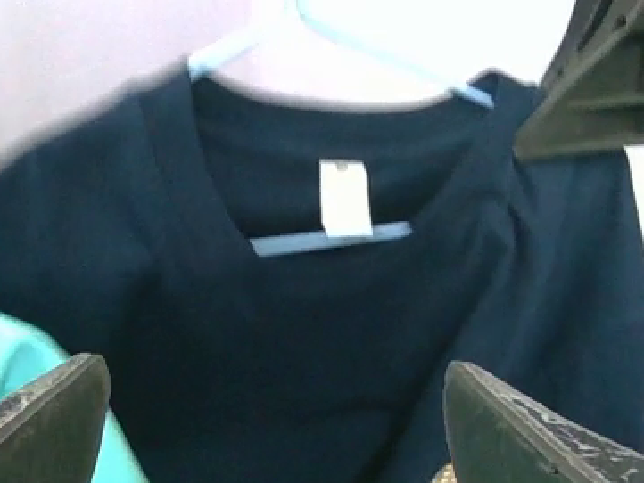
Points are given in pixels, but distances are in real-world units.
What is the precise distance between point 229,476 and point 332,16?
768 millimetres

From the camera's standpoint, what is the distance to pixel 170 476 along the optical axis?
0.395 metres

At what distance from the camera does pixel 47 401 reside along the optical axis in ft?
0.355

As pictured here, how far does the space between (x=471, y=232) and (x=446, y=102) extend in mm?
71

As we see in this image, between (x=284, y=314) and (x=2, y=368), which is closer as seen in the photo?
(x=2, y=368)

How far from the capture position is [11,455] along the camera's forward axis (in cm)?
9.3

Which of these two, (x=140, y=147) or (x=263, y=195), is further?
(x=263, y=195)

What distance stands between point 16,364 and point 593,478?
0.280 m

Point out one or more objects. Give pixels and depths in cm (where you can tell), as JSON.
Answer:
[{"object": "navy shirt", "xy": [298, 332], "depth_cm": 37.5}, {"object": "hanger", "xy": [405, 63]}]

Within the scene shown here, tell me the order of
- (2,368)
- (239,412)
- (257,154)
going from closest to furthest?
1. (2,368)
2. (257,154)
3. (239,412)

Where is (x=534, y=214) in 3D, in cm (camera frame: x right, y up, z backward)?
(11.4, 1.4, -38.7)

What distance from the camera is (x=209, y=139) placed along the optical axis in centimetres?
32.9

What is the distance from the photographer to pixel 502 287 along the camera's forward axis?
39.5cm

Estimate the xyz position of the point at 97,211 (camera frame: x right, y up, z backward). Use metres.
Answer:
(-0.103, 0.014, -0.315)

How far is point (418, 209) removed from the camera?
1.239 feet

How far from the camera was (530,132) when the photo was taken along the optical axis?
1.211 feet

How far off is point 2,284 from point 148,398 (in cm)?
10.2

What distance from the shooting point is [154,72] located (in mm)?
1012
